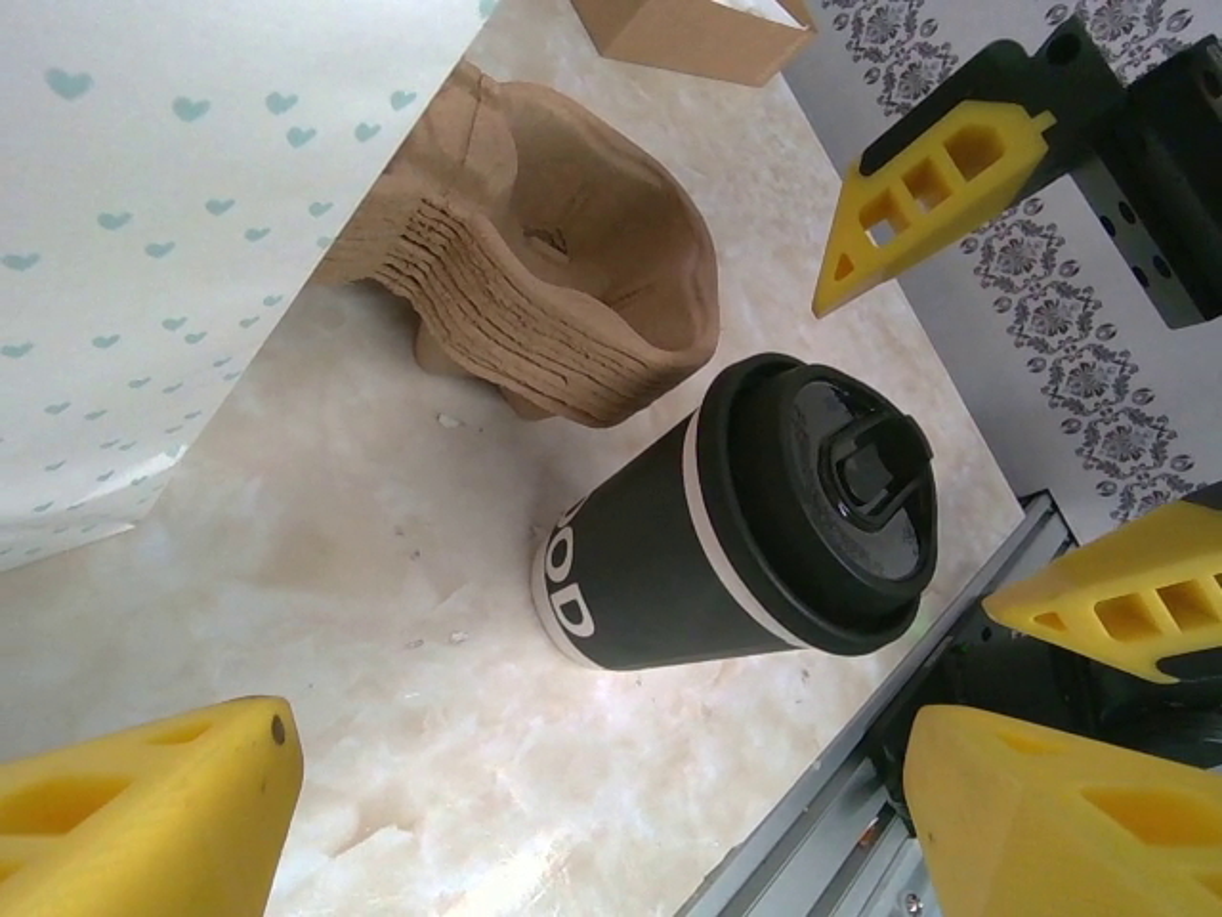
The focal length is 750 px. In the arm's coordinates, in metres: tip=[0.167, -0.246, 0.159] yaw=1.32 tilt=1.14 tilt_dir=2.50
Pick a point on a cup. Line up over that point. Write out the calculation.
Cup: pixel (650, 554)
Where the gripper would land: (242, 827)
Error right in the picture ≈ 0.075 m
Error up in the picture ≈ 0.072 m
Picture right, in the arm's axes = (cos(yaw), sin(yaw)) = (cos(1.32), sin(1.32)) = (0.248, 0.969)
Picture up, in the arm's axes = (-sin(yaw), cos(yaw)) = (-0.969, 0.248)
Move = error right × picture right + error up × picture up = 0.075 × (0.248, 0.969) + 0.072 × (-0.969, 0.248) = (-0.051, 0.091) m
Target = tip + move = (0.167, -0.246) + (-0.051, 0.091) = (0.116, -0.155) m
Length of the move = √((-0.051)² + 0.091²) = 0.104 m
Lined up already (within 0.02 m)? 0.104 ≥ 0.02, so no
